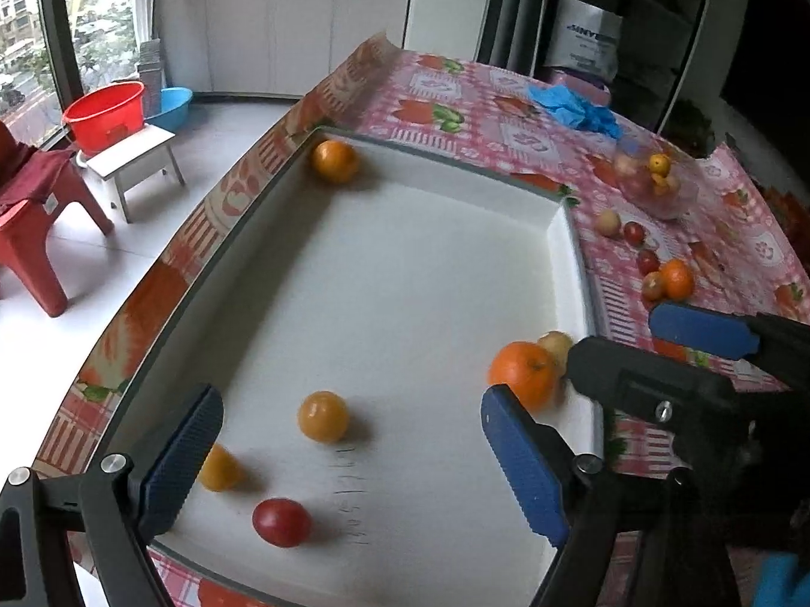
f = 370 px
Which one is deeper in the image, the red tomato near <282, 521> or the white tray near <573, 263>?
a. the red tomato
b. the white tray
b

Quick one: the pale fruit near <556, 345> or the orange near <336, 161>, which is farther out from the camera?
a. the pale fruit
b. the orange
b

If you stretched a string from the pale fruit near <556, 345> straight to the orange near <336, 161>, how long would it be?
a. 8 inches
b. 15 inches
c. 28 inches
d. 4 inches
a

